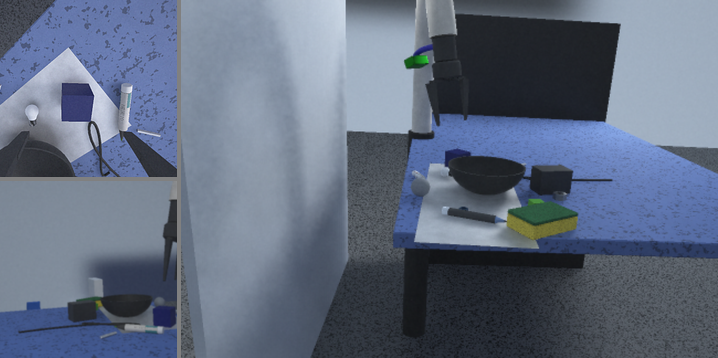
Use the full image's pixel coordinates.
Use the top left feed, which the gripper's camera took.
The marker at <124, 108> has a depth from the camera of 11.3 inches.
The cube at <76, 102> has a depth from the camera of 9.1 inches.
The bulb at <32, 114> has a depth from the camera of 9.9 inches.
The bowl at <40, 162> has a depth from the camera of 12.9 inches.
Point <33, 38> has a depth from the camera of 8.8 inches.
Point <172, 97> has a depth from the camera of 12.4 inches.
